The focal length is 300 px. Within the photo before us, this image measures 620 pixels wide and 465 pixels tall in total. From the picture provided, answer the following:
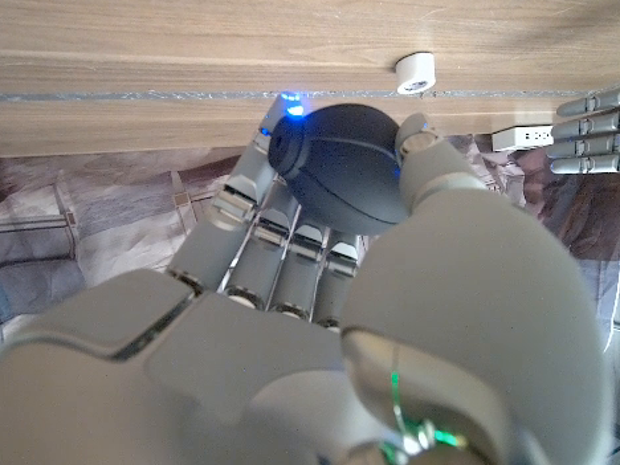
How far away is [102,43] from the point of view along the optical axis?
238 millimetres

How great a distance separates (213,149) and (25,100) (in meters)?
0.30

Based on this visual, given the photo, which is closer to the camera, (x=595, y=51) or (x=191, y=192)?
(x=595, y=51)

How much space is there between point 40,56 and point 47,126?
0.627 ft

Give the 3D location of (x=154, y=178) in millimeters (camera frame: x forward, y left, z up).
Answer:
(552, 285, 91)

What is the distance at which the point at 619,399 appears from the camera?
1623mm

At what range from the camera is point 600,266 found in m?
0.84

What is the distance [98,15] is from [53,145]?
35.6 centimetres

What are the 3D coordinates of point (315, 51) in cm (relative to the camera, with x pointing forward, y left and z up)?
(28.6, -0.6, 15.8)

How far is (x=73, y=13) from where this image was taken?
0.673 feet

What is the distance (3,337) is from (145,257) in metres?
0.28

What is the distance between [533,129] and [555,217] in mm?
286

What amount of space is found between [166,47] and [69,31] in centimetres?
6.3

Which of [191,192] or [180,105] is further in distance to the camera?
[191,192]

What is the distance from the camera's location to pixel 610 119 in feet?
0.98

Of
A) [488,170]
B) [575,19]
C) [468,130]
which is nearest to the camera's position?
[575,19]

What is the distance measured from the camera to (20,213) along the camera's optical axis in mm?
509

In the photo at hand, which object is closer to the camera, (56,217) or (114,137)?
(114,137)

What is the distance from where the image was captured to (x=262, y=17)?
0.757 ft

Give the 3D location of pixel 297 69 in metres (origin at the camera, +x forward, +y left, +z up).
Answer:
(0.318, 0.013, 0.159)

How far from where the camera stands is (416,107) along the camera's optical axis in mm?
495

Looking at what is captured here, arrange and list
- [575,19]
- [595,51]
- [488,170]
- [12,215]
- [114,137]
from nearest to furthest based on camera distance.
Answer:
[575,19], [595,51], [114,137], [12,215], [488,170]

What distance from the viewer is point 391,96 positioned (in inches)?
16.79
